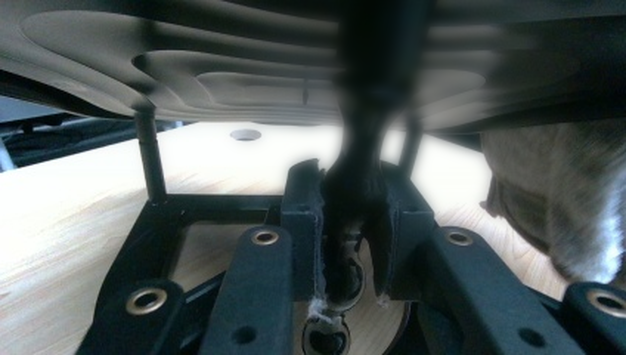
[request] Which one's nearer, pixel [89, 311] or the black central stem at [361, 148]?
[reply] black central stem at [361, 148]
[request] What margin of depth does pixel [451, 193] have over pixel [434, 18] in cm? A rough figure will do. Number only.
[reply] 35
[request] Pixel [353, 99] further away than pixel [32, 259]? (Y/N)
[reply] N
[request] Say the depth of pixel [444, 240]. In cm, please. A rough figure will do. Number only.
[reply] 7
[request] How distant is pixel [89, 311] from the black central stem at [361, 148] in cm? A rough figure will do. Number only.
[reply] 24
